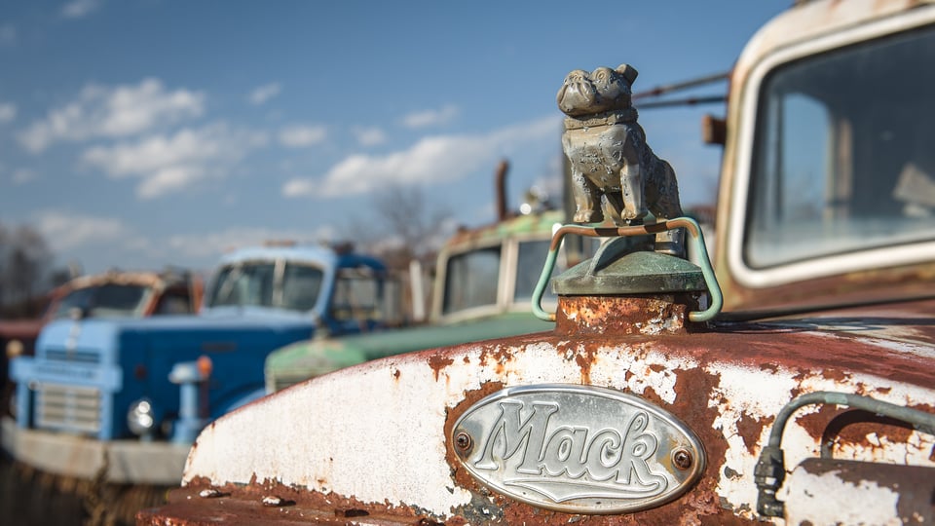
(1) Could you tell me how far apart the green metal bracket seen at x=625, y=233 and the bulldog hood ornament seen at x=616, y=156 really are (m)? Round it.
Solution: About 0.05 metres, straight-line.
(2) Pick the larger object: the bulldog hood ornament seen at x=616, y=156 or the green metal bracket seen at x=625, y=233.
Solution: I'd go with the bulldog hood ornament.
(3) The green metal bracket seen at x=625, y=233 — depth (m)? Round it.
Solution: About 0.76 metres from the camera.
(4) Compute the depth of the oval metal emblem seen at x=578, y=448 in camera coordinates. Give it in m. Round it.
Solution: That's 0.70 metres.
